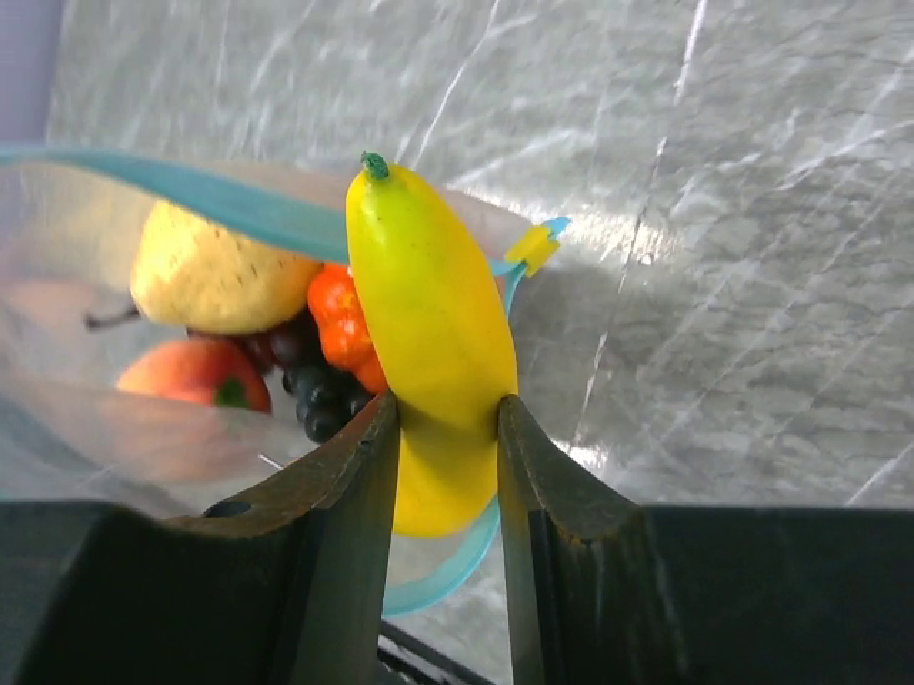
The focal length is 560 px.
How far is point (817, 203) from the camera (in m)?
0.252
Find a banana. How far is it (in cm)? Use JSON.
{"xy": [426, 288], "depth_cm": 12.6}
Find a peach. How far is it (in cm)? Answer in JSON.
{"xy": [217, 364], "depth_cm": 28.2}
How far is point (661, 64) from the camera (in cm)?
27.7
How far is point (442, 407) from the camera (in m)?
0.138
